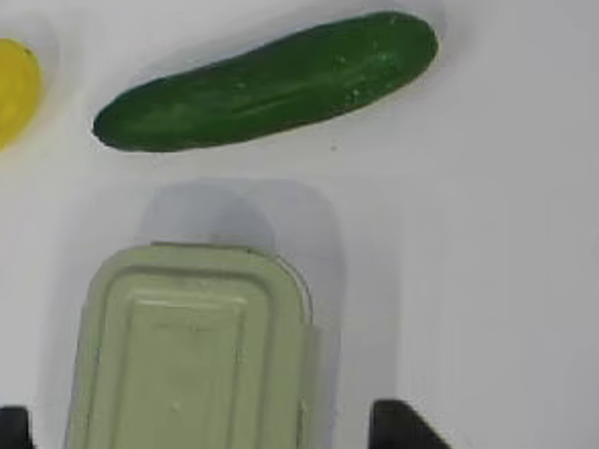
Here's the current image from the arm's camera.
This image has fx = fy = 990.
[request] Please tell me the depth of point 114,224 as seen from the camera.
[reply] Around 0.515 metres.
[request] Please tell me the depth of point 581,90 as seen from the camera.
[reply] Around 0.489 metres.
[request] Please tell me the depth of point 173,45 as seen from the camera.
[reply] Around 0.531 metres.
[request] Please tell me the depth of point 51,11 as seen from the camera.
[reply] Around 0.547 metres.
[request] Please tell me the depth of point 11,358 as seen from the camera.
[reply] Around 0.508 metres.
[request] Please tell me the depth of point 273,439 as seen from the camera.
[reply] Around 0.413 metres.
